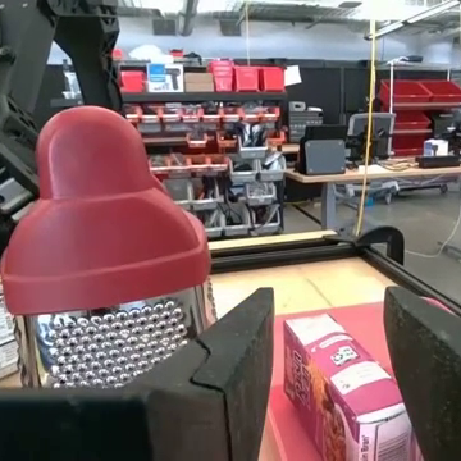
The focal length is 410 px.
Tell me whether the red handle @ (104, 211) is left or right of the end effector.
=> left
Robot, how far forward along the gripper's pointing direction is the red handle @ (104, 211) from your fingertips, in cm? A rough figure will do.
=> ~4 centimetres
